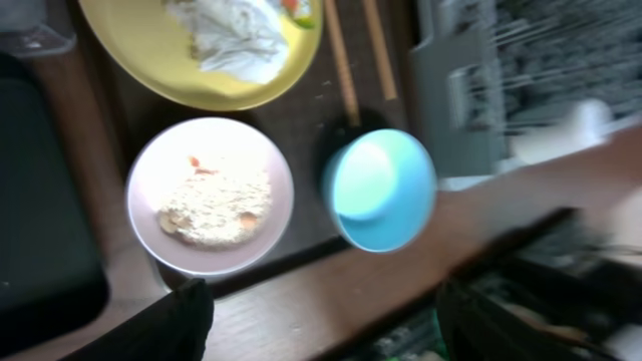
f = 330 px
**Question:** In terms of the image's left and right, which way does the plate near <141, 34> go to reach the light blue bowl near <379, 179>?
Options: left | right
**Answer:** right

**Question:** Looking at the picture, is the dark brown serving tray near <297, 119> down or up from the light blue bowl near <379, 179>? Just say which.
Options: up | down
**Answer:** up

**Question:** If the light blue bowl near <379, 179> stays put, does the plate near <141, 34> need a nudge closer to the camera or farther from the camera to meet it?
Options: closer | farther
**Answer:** farther

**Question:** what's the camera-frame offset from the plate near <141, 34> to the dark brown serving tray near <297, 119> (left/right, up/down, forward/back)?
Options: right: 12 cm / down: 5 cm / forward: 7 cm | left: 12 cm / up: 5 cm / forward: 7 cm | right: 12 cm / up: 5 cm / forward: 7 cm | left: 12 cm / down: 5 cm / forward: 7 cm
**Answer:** right: 12 cm / down: 5 cm / forward: 7 cm

